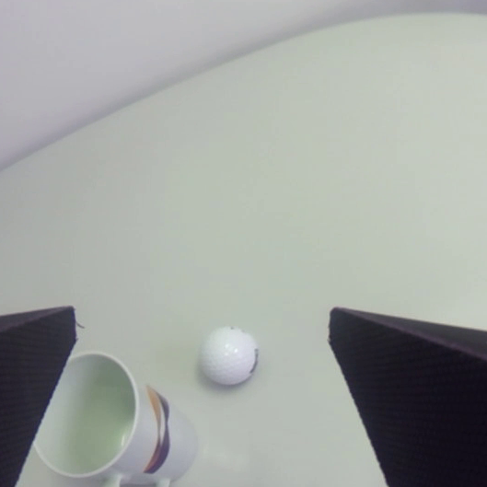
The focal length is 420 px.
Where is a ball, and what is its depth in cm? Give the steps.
Pixel: (229, 354)
Endpoints: (200, 357), (257, 357)
Size in pixels = 257 - 200 = 57 px
Physical size ~ 4.0 cm
Depth = focal length * physical size / size in pixels = 420 * 4.0 / 57 = 29.5 cm
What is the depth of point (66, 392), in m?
0.244
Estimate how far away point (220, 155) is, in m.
0.477
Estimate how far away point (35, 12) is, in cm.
52.0
